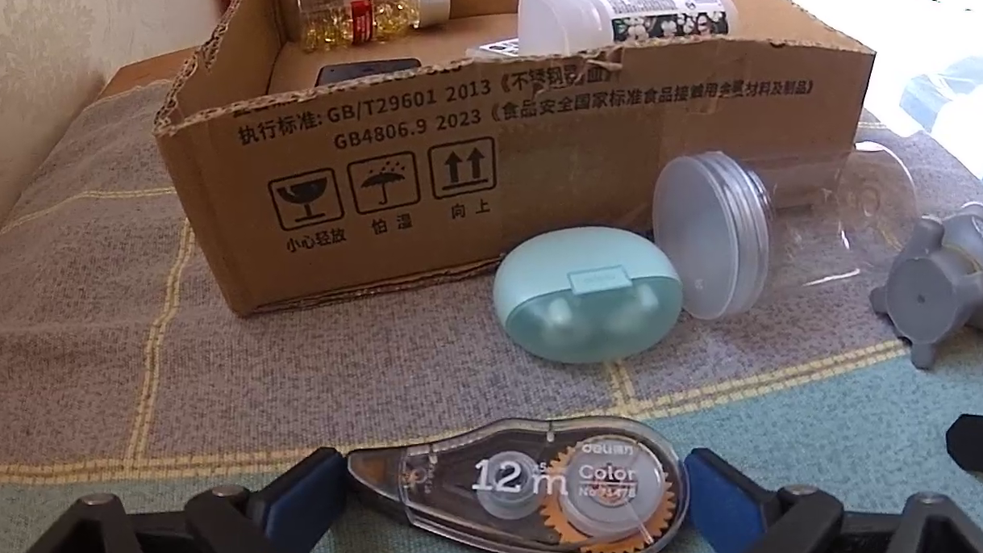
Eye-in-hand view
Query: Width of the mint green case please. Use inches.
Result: 2.3
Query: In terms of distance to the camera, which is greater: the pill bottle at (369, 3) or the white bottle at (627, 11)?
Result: pill bottle
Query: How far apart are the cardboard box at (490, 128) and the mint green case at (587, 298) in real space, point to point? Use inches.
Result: 2.2
